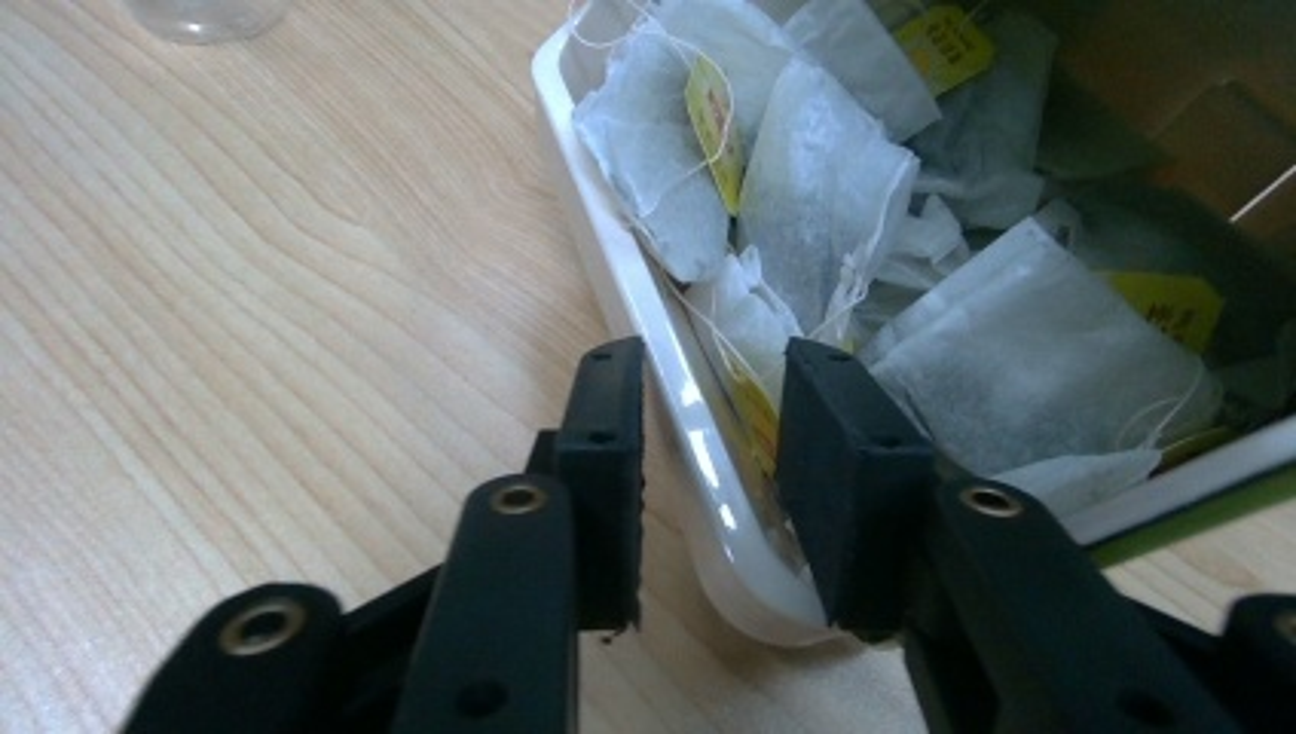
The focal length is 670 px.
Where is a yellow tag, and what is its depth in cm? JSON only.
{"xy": [707, 99], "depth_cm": 15.3}
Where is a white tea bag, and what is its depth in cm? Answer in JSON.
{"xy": [860, 41], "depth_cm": 16.4}
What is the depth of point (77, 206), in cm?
17.7
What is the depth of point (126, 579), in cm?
13.1
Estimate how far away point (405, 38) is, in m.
0.239
